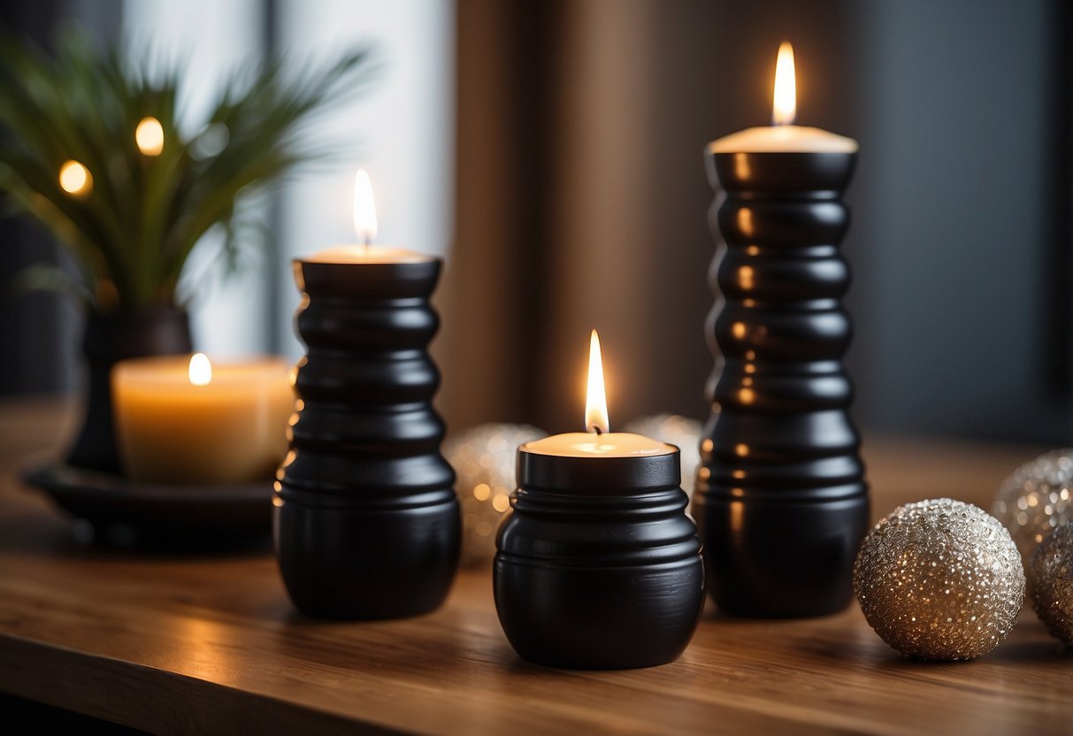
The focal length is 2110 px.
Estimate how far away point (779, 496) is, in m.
0.97
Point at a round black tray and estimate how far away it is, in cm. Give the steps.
Position in the image: (156, 508)
Opposite edges: (23, 479), (270, 525)
Size in pixels = sqrt((270 - 23)^2 + (525 - 479)^2) = 251 px
Actual size: about 13.3 cm
Depth = focal length * actual size / size in pixels = 2110 * 13.3 / 251 = 111.8 cm
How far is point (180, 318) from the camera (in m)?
1.24
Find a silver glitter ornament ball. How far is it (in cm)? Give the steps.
Position in the image: (938, 579)
Opposite edges: (857, 554), (1018, 608)
Size in pixels = sqrt((1018 - 857)^2 + (608 - 554)^2) = 170 px
Actual size: about 7.1 cm
Depth = focal length * actual size / size in pixels = 2110 * 7.1 / 170 = 88.1 cm
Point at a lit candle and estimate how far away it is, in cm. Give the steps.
Position in the image: (779, 374)
Opposite edges: (779, 615), (784, 44)
Size in pixels = sqrt((784 - 779)^2 + (615 - 44)^2) = 571 px
Actual size: about 26.3 cm
Depth = focal length * actual size / size in pixels = 2110 * 26.3 / 571 = 97.2 cm
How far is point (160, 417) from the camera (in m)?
1.13
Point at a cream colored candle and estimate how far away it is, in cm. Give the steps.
Position in the image: (202, 419)
Opposite edges: (116, 419), (290, 415)
Size in pixels = sqrt((290 - 116)^2 + (419 - 415)^2) = 174 px
Actual size: about 9.4 cm
Depth = focal length * actual size / size in pixels = 2110 * 9.4 / 174 = 114.0 cm
